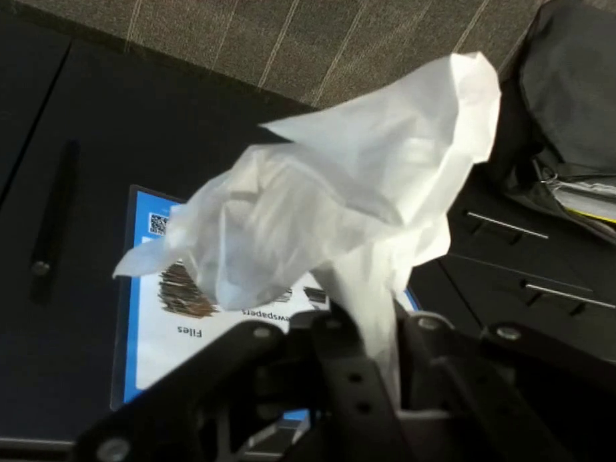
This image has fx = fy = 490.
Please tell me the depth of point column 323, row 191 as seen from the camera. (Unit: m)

Its depth is about 0.138 metres.

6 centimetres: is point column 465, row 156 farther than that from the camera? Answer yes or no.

yes

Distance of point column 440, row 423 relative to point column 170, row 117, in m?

Just about 0.556 metres.

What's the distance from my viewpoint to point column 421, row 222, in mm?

Estimated at 139 millimetres.

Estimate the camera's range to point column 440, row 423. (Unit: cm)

Its depth is about 9.1 centimetres.

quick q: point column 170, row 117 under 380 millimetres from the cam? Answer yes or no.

no

